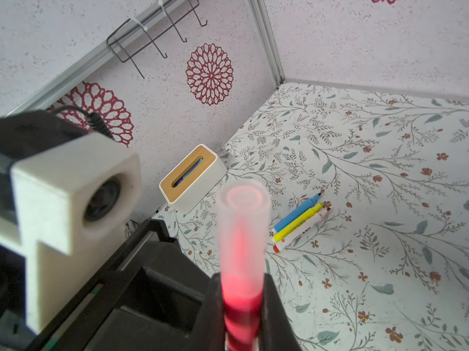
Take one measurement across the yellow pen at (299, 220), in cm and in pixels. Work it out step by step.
True size ≈ 12.0 cm
Edges: (273, 240), (323, 203)
Size in the image = sqrt((323 - 273)^2 + (240 - 203)^2) = 62 px
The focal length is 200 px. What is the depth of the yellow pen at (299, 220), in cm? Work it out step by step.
Distance = focal length * true size / size in the image = 200 * 12.0 / 62 = 38.7 cm
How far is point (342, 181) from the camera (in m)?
0.411
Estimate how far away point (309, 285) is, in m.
0.331
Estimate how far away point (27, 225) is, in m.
0.063
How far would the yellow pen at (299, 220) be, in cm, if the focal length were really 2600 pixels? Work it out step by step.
Distance = focal length * true size / size in the image = 2600 * 12.0 / 62 = 503.2 cm
